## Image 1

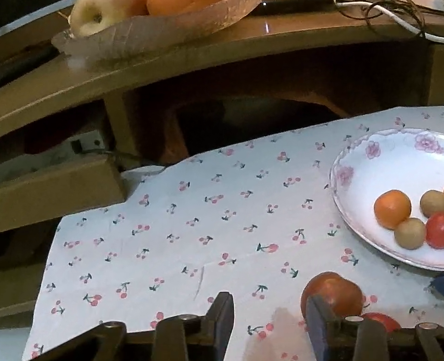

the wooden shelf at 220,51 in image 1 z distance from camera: 31.5 cm
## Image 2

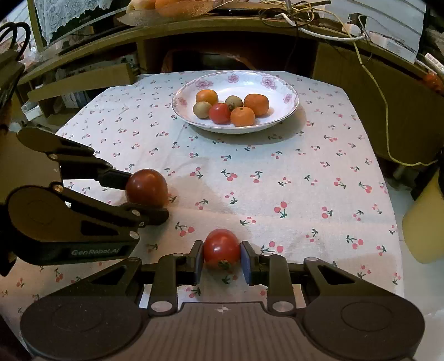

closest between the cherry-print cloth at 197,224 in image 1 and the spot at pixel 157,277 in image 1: the spot at pixel 157,277 in image 1
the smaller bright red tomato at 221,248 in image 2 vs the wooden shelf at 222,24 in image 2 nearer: the smaller bright red tomato
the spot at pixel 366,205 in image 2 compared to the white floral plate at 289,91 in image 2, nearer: the spot at pixel 366,205 in image 2
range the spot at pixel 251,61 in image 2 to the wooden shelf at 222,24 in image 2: 11.8 cm
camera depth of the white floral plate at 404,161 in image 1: 30.7 cm
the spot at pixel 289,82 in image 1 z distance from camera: 42.0 cm
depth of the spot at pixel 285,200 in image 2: 18.9 cm
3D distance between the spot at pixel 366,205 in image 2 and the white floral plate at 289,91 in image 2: 19.1 cm
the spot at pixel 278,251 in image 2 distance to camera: 15.7 cm
